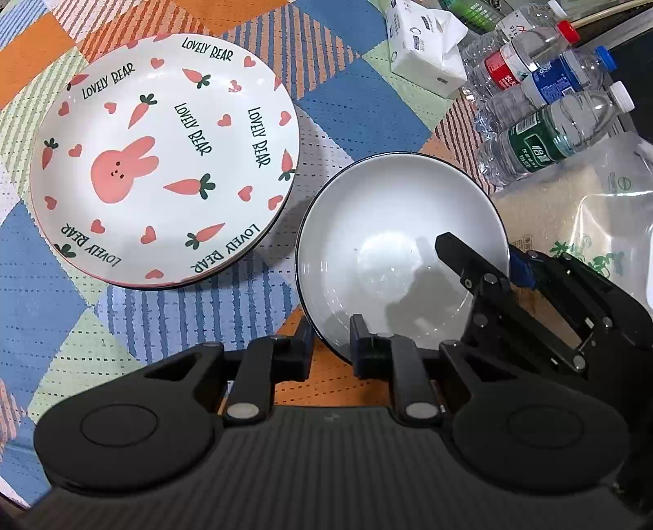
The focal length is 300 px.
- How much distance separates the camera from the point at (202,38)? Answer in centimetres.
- Along the camera's viewing axis, the point at (202,38) is 18.3cm out.
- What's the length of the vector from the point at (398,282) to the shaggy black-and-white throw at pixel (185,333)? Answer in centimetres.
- I can't see the shaggy black-and-white throw here.
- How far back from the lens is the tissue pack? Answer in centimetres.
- The image puts the tissue pack at a depth of 28.3cm.
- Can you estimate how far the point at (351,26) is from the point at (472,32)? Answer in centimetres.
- Straight-line distance, the point at (472,32) to the point at (351,26): 21.0cm.
